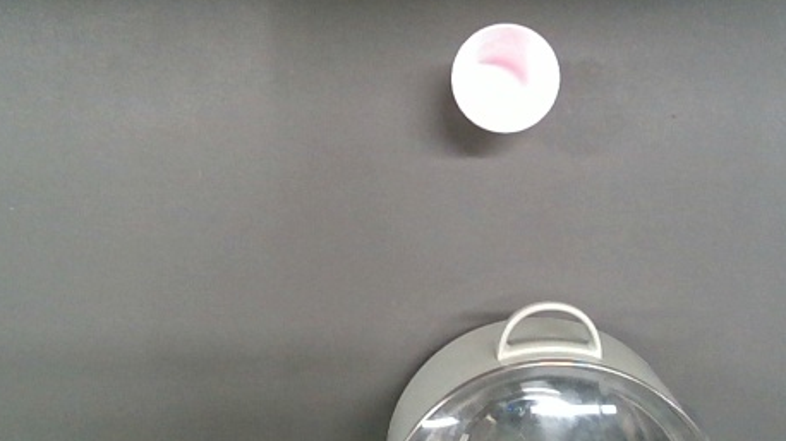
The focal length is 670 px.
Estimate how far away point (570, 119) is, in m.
0.557
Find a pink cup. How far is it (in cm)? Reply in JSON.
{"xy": [505, 79], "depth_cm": 53.9}
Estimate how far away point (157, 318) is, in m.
0.586
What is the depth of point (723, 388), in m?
0.576
